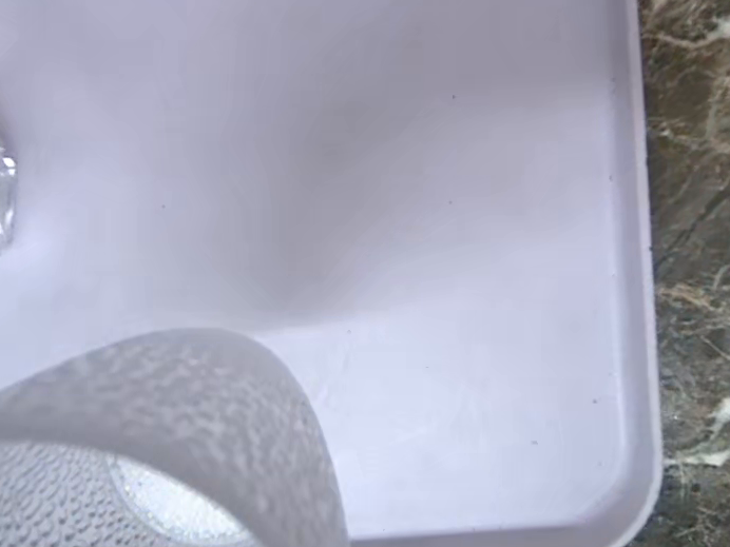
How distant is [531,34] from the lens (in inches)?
8.21

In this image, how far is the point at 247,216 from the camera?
0.228 meters

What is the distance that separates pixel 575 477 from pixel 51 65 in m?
0.211

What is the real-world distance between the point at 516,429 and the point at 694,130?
0.104m

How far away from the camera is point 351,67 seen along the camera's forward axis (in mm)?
215

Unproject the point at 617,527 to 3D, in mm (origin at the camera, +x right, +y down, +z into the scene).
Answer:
(80, 75, 231)

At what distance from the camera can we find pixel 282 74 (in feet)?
0.712

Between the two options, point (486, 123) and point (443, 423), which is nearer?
point (486, 123)

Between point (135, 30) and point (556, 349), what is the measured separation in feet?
0.535

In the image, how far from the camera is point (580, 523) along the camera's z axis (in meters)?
0.238

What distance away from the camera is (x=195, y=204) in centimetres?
22.8

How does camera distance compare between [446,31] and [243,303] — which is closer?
[446,31]

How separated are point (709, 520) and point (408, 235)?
133mm

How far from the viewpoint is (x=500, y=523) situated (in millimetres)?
242

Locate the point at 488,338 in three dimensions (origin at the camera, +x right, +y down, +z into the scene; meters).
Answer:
(0.039, 0.019, 0.230)

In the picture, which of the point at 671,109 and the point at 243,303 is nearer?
the point at 671,109

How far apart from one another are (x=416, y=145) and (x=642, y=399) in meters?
0.101

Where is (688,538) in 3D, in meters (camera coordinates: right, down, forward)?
(0.107, 0.081, 0.242)

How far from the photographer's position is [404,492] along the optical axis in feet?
0.799

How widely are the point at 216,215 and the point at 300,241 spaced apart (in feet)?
0.093

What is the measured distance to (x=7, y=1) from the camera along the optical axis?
21.9cm
